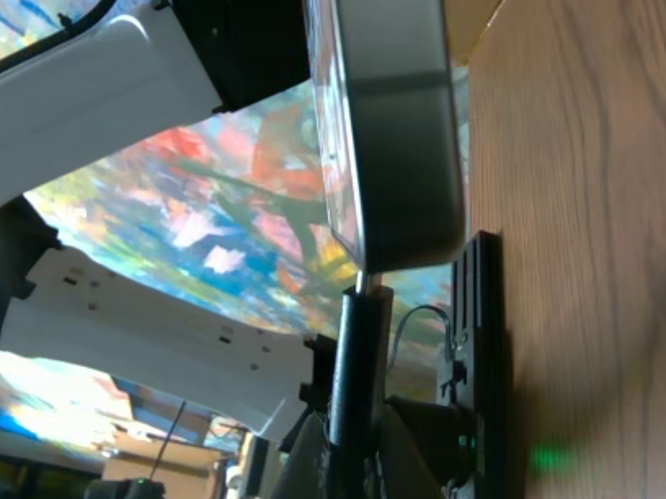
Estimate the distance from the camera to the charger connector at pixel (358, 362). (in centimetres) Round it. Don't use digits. Eight centimetres.
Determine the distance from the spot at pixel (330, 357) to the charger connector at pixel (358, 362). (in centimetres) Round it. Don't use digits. Thirty-one centimetres.
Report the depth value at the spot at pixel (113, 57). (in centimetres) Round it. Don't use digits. Twenty-four centimetres.
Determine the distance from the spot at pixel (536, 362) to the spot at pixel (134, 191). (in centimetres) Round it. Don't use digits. One hundred three centimetres.
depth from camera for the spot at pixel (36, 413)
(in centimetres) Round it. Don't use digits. Three hundred thirty-two centimetres.
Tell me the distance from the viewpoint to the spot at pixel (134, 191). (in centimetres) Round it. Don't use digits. One hundred twenty centimetres.
